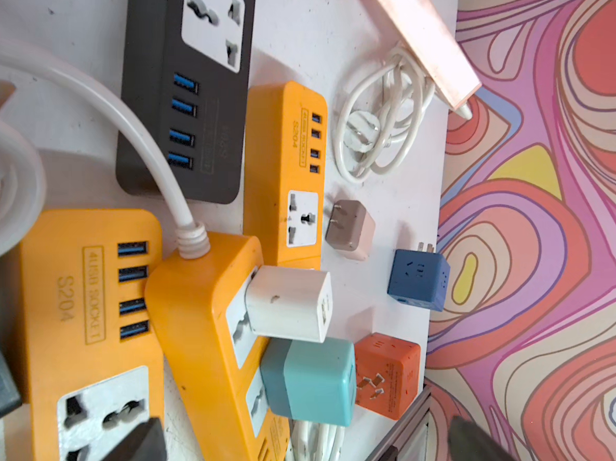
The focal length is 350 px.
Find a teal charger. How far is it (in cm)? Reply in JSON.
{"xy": [309, 372], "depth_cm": 18.0}
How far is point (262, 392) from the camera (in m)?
0.190
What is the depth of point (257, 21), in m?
0.223
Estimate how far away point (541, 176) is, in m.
0.587
